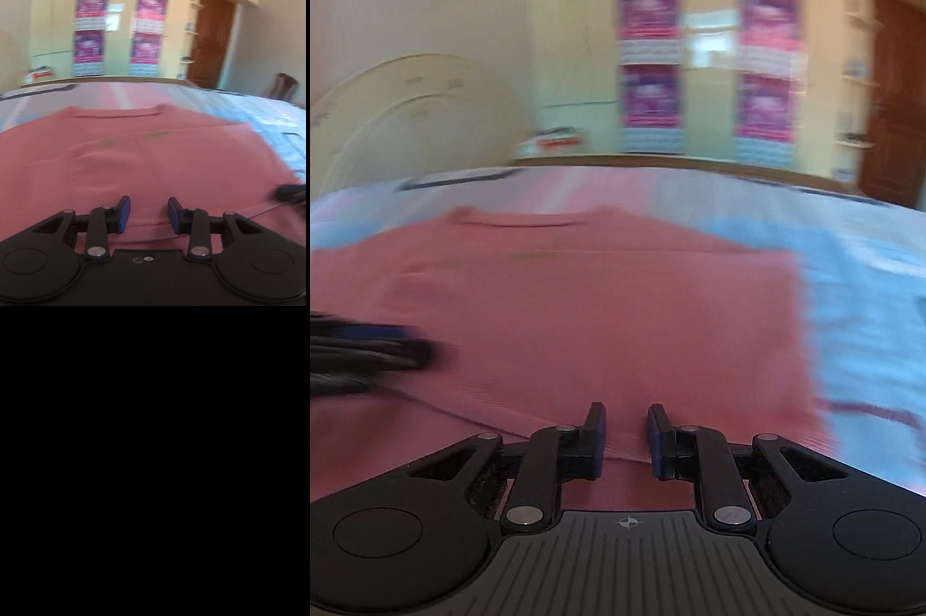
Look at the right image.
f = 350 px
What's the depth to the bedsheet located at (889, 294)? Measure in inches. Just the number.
9.5
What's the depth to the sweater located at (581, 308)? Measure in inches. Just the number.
9.6
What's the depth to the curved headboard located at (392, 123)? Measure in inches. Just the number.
39.1
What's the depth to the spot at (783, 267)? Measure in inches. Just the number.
10.6
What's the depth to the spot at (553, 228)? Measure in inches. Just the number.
13.7
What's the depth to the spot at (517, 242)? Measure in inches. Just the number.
13.0
